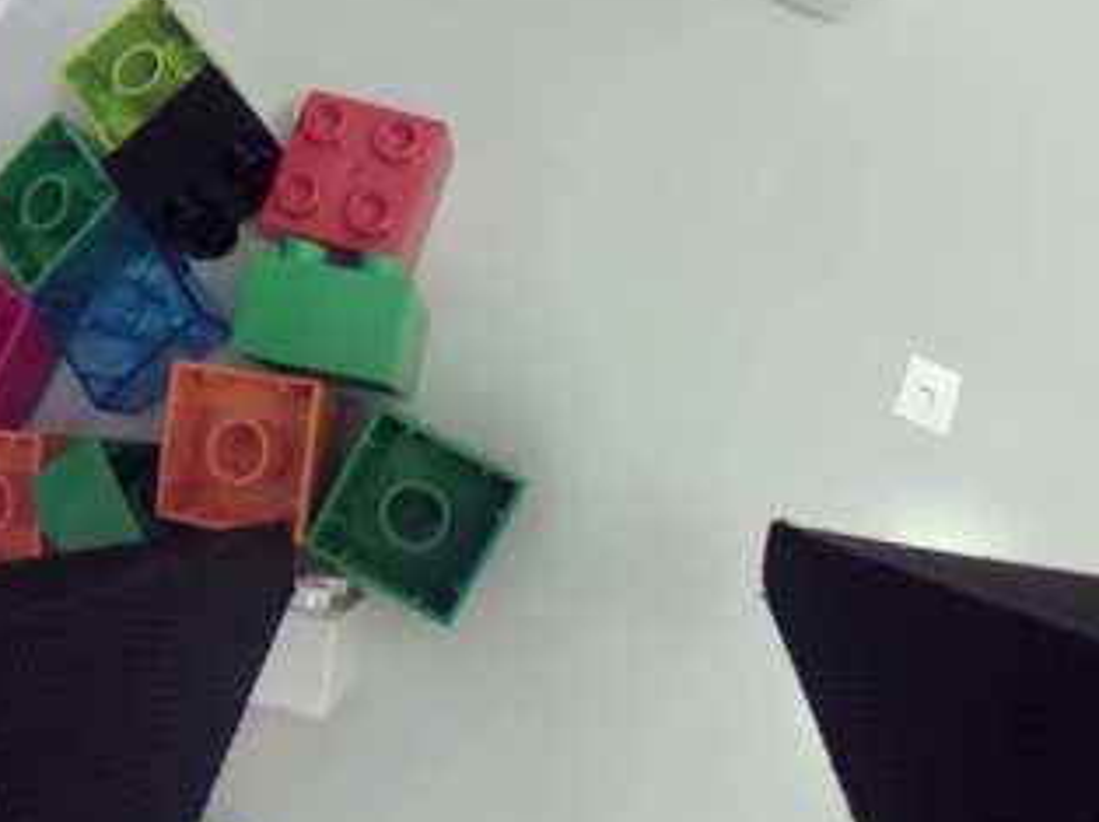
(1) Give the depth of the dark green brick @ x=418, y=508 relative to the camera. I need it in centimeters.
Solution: 14.9 centimeters
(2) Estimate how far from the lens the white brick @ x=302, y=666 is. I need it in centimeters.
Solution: 13.0 centimeters
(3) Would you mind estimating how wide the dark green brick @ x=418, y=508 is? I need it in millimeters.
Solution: 32 millimeters
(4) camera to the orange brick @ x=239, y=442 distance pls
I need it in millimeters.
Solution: 150 millimeters
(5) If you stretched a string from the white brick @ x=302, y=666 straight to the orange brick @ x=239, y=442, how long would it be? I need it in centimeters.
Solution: 4.6 centimeters
